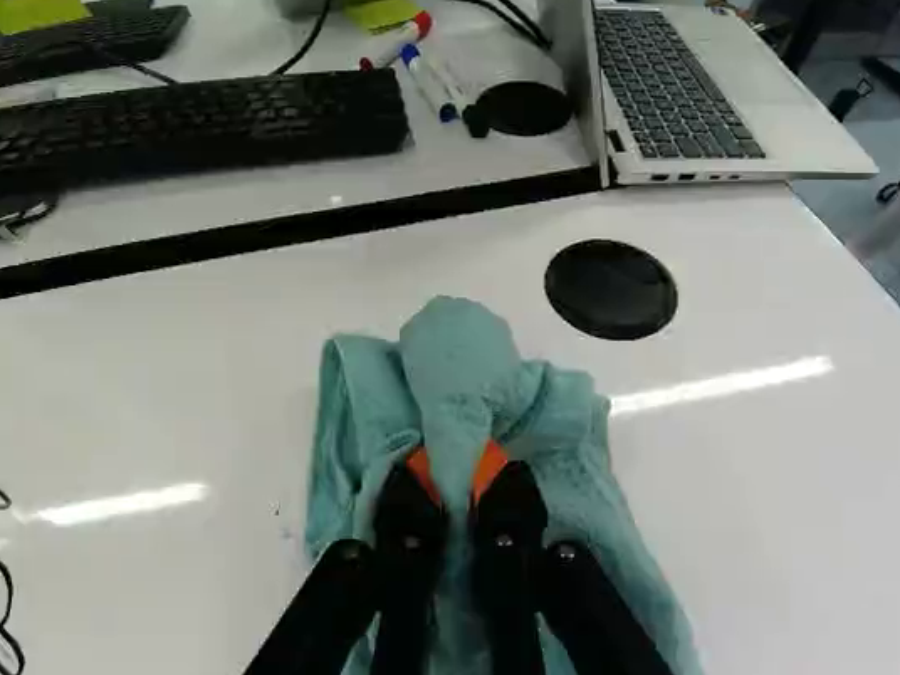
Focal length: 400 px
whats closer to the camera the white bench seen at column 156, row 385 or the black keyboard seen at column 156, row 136 The white bench.
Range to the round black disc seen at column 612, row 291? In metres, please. Around 0.276 m.
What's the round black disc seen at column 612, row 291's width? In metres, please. Around 0.091 m.
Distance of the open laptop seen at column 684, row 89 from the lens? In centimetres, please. Around 36.8 cm.
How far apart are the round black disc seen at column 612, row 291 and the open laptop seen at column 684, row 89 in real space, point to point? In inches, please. Around 9.9 in.
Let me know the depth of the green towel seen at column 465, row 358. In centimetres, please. Around 16.9 cm.
